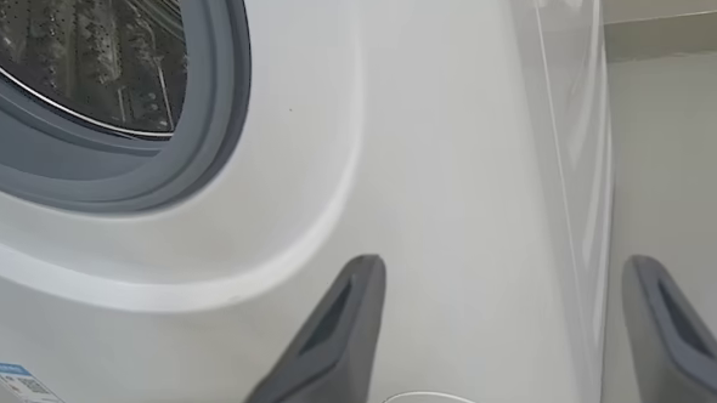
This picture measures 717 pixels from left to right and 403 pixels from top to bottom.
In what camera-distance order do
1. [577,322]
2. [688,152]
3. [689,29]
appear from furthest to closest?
[689,29]
[688,152]
[577,322]

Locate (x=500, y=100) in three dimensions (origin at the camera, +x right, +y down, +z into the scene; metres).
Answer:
(0.060, -0.043, 0.250)

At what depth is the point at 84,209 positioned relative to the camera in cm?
44.8

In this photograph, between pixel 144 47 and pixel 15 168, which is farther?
pixel 144 47

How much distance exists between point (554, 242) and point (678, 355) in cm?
23.1

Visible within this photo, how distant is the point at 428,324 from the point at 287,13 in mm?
200

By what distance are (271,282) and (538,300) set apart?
0.560 feet

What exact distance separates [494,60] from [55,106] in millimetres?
380

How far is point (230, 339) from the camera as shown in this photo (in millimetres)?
460

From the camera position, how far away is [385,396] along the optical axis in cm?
44.3

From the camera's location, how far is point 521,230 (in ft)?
0.965

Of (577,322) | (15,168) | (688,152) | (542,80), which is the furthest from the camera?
(688,152)

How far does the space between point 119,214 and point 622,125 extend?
2.163ft

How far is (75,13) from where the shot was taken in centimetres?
63.7

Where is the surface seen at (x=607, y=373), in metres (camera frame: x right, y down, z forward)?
(0.223, 0.157, 0.516)

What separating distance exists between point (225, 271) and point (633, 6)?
826 mm

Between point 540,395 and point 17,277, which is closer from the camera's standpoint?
point 540,395

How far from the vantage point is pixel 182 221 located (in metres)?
0.420

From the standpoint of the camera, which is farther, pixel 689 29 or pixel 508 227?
pixel 689 29

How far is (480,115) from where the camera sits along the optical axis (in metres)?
0.260

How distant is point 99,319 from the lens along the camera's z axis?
0.501 meters

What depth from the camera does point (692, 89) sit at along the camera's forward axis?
2.729ft

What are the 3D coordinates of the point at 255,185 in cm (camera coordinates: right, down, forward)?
(-5.9, -1.0, 37.1)
